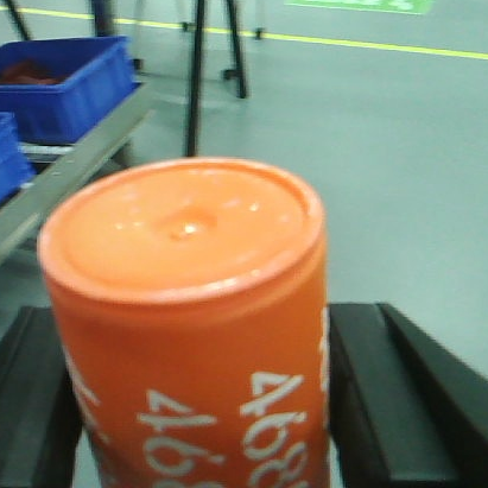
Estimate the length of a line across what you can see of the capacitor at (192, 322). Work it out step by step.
True size ≈ 4.2 cm
Endpoints: (56, 324), (328, 322)
Size in the image = √((328 - 56)² + (324 - 322)²) = 272 px
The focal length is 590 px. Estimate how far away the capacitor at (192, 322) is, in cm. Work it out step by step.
Distance = focal length · true size / size in the image = 590 · 4.2 / 272 = 9.1 cm
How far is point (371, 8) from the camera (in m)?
3.328
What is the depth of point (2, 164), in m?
1.278
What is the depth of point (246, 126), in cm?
236.6
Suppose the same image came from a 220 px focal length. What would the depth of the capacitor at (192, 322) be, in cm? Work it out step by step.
Distance = focal length · true size / size in the image = 220 · 4.2 / 272 = 3.4 cm
